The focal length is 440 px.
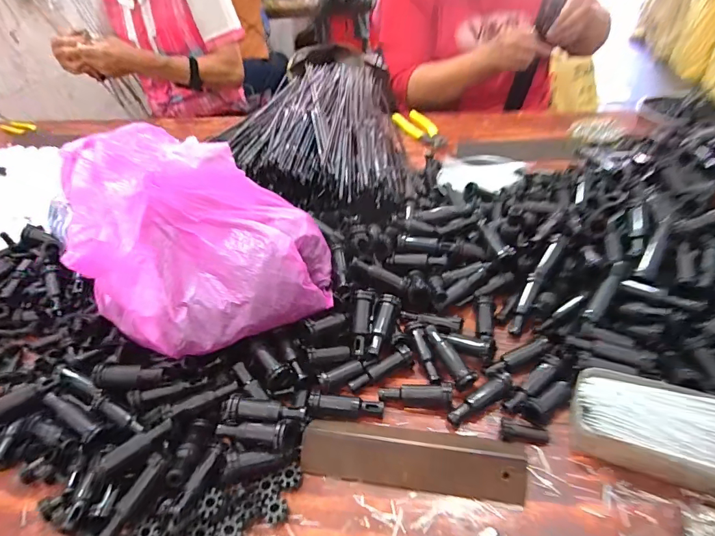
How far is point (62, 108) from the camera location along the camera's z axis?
1641 millimetres

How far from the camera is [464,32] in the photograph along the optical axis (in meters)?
0.916

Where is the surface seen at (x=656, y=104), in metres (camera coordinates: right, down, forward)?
(0.513, -0.281, 0.750)

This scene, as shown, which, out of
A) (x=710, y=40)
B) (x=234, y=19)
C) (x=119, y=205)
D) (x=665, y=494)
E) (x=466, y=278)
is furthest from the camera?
(x=710, y=40)

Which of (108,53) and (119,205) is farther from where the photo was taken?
(108,53)

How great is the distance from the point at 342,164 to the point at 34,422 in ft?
1.443

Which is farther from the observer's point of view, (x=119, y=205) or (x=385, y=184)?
(x=385, y=184)

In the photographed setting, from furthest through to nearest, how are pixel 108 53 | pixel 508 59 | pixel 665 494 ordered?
pixel 108 53
pixel 508 59
pixel 665 494

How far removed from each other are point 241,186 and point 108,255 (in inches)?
6.17

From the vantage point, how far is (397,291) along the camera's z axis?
472mm

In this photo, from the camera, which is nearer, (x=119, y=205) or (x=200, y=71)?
(x=119, y=205)

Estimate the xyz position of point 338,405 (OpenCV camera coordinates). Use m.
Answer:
(-0.016, 0.121, 0.385)

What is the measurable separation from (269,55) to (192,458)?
5.456ft

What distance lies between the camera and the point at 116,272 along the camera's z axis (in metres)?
0.366

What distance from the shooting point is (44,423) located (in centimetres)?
39.3

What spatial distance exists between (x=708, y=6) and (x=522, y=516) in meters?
2.731

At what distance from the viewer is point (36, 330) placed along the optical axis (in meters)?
0.502

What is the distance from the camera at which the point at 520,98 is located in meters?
0.910

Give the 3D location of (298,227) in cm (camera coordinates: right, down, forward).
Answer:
(-6.0, -4.1, 44.1)

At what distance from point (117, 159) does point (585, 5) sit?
0.793 meters

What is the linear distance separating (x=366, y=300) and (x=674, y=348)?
0.898ft

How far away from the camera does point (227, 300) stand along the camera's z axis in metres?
0.395

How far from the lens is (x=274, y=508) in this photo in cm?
33.5
